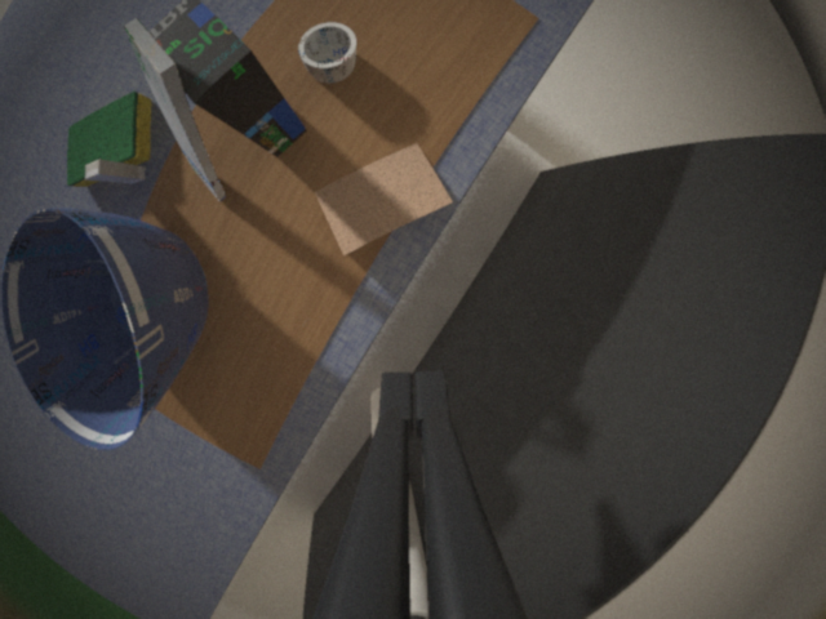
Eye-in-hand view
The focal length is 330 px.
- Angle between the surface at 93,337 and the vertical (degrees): 12 deg
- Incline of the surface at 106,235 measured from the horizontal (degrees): 87 deg
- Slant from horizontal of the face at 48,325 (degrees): 83 deg
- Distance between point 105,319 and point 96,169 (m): 0.14 meters
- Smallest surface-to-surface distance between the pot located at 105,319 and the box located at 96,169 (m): 0.03 meters
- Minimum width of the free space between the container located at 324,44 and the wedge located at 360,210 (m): 0.07 meters
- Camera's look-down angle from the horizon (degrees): 73 deg
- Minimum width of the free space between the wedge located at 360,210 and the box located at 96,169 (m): 0.16 meters
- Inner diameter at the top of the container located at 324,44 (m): 0.03 meters
